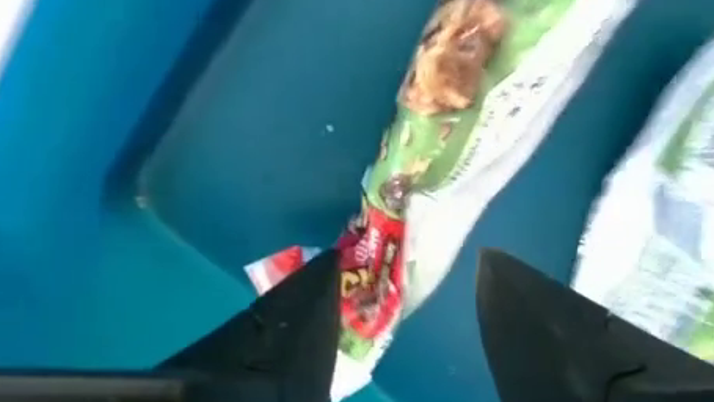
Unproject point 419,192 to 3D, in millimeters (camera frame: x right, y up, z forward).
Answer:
(14, 2, 114)

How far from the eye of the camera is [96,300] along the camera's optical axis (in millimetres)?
126

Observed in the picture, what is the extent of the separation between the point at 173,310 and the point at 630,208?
0.119 m

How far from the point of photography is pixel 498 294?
0.303 feet

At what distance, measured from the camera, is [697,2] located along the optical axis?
11.9cm

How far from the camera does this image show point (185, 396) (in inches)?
1.39

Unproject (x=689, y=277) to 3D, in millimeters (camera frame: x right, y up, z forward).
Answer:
(72, -16, 109)

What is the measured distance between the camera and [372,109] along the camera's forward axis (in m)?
0.139

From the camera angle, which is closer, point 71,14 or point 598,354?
point 598,354

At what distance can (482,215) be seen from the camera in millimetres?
143

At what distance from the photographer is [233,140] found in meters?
0.147

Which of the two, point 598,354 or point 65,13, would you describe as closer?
point 598,354

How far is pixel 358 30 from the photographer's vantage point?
13.3cm

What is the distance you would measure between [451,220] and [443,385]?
0.067 m

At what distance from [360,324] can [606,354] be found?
62 millimetres

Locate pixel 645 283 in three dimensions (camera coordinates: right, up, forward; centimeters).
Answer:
(6.6, -1.9, 11.7)

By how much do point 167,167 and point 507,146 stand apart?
99 millimetres

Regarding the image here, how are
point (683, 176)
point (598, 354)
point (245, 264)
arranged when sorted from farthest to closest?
1. point (245, 264)
2. point (683, 176)
3. point (598, 354)

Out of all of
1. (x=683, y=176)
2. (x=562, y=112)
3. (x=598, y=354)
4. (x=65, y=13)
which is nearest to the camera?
(x=598, y=354)

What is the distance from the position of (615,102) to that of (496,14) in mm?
46

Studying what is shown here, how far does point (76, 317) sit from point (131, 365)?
0.056ft

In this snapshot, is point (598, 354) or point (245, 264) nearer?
point (598, 354)

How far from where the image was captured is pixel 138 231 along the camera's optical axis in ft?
0.490
